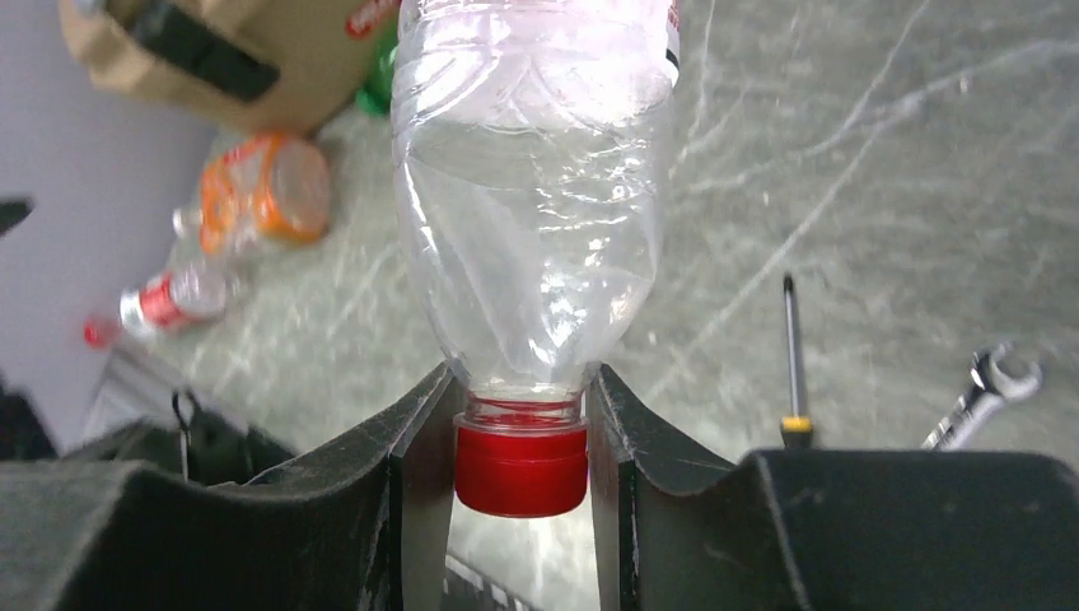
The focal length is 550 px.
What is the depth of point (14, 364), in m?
0.617
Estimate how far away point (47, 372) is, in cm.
64.4
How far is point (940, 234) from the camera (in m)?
0.351
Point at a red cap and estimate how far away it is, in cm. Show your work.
Pixel: (522, 474)
Endpoints: (455, 471), (586, 474)
Apparent span = sqrt((586 - 455)^2 + (474 - 471)^2) = 131 px
Physical span: about 2.8 cm
Distance = focal length * physical span / apparent span = 550 * 2.8 / 131 = 11.8 cm
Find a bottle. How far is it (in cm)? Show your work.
Pixel: (533, 79)
Endpoints: (409, 258), (658, 258)
Apparent span = 658 - 409 = 249 px
Physical span: about 5.7 cm
Distance = focal length * physical span / apparent span = 550 * 5.7 / 249 = 12.6 cm
